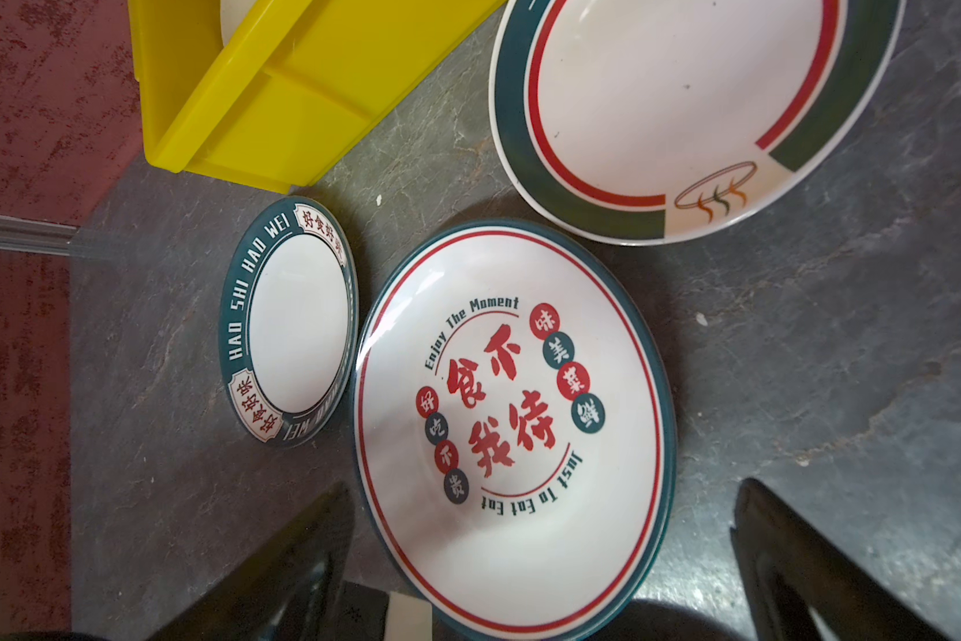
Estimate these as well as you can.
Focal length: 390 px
up-down alignment to the plate seen at <690, 69>, tool frame - 4in up
sideways alignment to the plate seen at <690, 69> - 3in to the right
the plate seen at <690, 69> along-axis offset from the jaw tips - 6in
